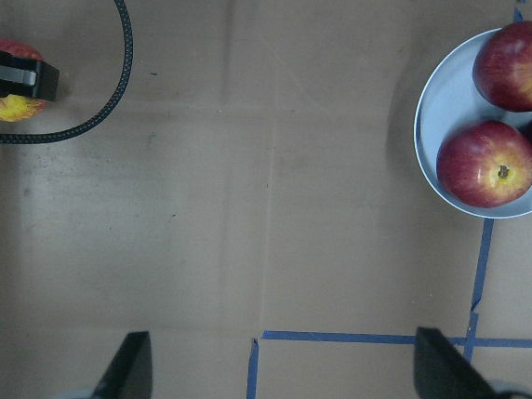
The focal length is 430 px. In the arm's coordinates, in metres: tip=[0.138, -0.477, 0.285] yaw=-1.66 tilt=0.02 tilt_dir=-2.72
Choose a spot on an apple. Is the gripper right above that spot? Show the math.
Apple: pixel (486, 160)
Spot straight below the gripper: (258, 210)
Error right in the image ≈ 0.194 m
Error up in the image ≈ 0.052 m
Image right, in the arm's axes = (cos(yaw), sin(yaw)) = (cos(-1.66), sin(-1.66)) = (-0.089, -0.996)
Image up, in the arm's axes = (-sin(yaw), cos(yaw)) = (0.996, -0.089)
Move = error right · image right + error up · image up = 0.194 · (-0.089, -0.996) + 0.052 · (0.996, -0.089) = (0.035, -0.198) m
New position = tip + move = (0.138, -0.477) + (0.035, -0.198) = (0.173, -0.675) m
Length of the move = √(0.035² + (-0.198)²) = 0.201 m
Lined up (within 0.02 m)? 0.201 ≥ 0.02, so no
